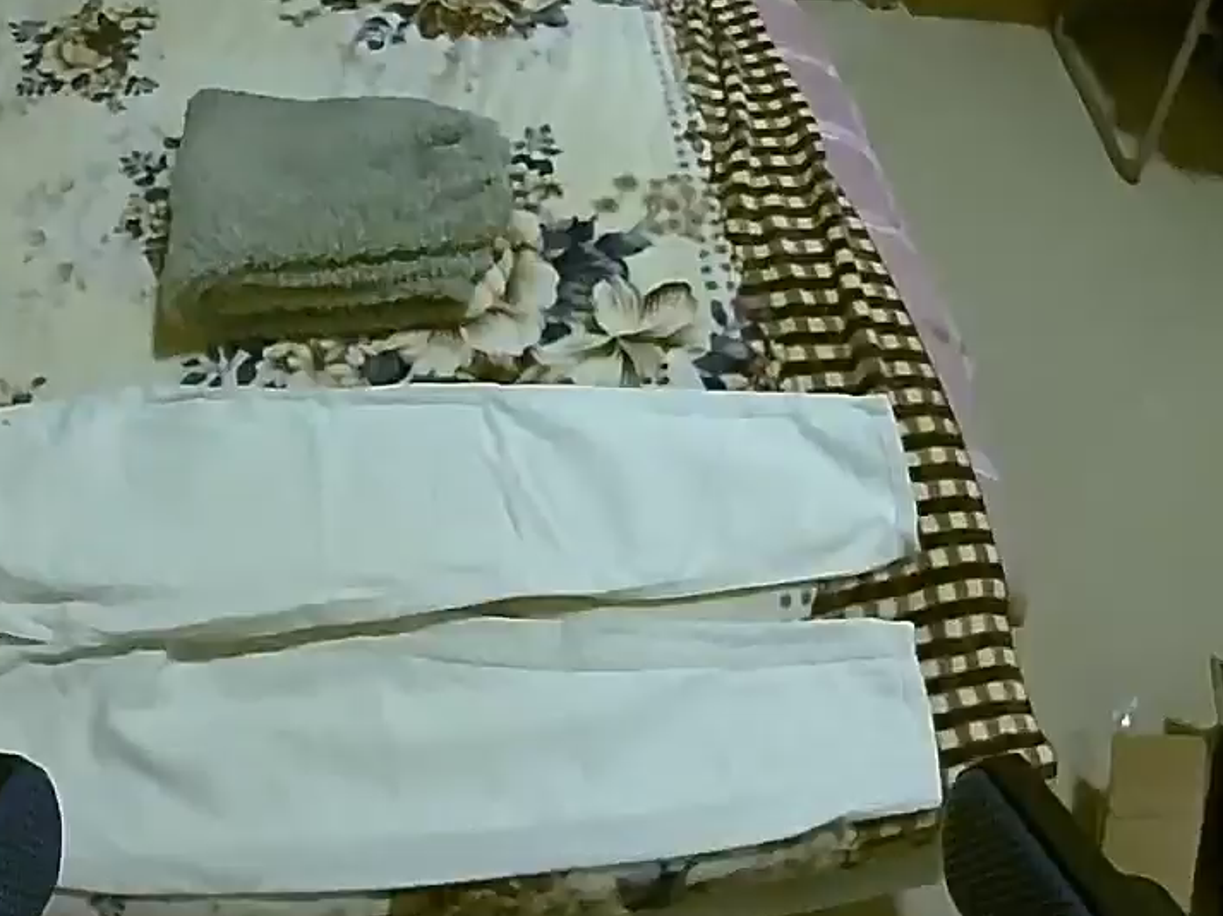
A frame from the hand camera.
In terms of width, is the grey garment located at (314,218) larger than 20cm?
Yes

To be horizontally centred in the wrist-camera photo, does the grey garment located at (314,218) need to move right or left?
Right

